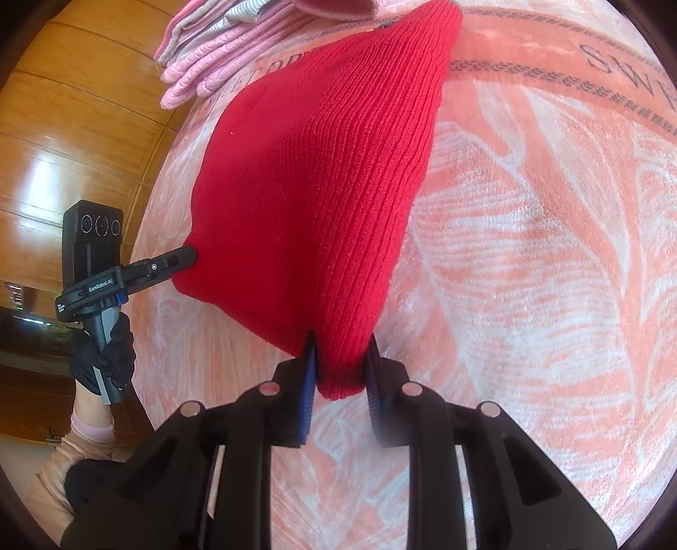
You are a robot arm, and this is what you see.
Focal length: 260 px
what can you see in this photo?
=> there's a red knitted garment, a stack of pink and white cloths, a peach and white patterned bedspread, brown wood panels, black gripper jaws, and another handheld gripper held by a black-gloved hand.
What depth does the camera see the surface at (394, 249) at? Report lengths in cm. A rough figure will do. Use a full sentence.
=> The z-distance from the camera to the surface at (394, 249) is 11 centimeters.
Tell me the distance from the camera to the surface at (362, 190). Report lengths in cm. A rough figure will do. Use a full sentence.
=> Measured from the camera, the surface at (362, 190) is 11 centimeters away.
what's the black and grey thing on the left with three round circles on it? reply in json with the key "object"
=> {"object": "handheld gripper"}
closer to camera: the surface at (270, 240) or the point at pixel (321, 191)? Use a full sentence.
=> Comparing the surface at (270, 240) with the point at pixel (321, 191), the nearer to the camera is the point at pixel (321, 191).
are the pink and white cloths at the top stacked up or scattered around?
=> they're stacked up in a pile.
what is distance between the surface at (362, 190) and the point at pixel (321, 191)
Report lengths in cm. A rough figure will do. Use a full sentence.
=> distance from the surface at (362, 190) to the point at pixel (321, 191) is roughly 2 centimeters
